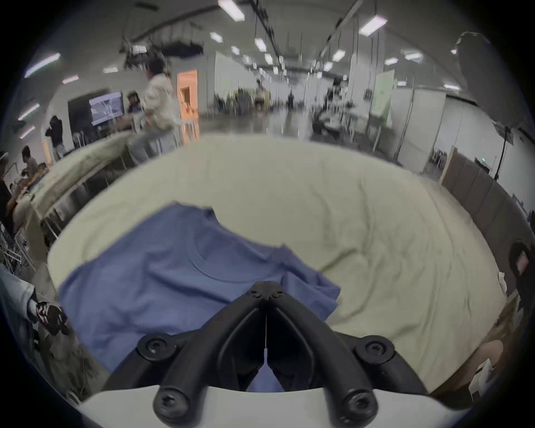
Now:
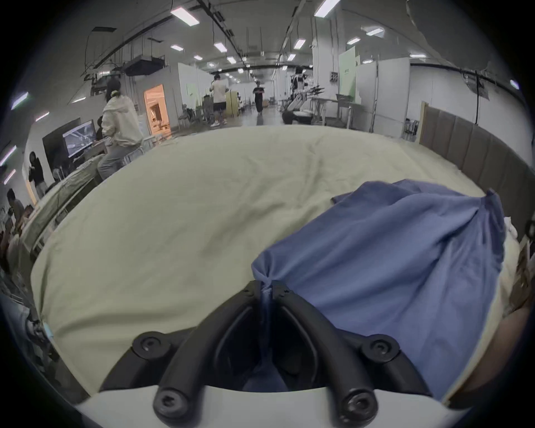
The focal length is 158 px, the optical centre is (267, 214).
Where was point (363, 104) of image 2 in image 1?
[393, 128]
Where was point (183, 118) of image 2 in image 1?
[213, 107]
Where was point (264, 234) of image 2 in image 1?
[352, 279]
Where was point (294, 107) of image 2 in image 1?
[325, 117]
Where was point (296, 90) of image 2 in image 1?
[330, 101]
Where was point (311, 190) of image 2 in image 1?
[373, 242]
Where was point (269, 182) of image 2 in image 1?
[344, 229]
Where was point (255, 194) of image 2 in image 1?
[337, 240]
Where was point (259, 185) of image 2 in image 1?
[337, 231]
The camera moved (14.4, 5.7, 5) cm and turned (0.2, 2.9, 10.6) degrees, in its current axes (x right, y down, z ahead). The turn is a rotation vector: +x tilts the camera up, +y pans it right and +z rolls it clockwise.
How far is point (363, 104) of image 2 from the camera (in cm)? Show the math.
Same point in image 1: (393, 128)
Lens distortion: too large to triangulate
Estimated depth ≈ 267.6 cm
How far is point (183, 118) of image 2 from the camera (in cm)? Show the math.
Same point in image 1: (213, 107)
Lens distortion: too large to triangulate
Estimated depth ≈ 496.4 cm
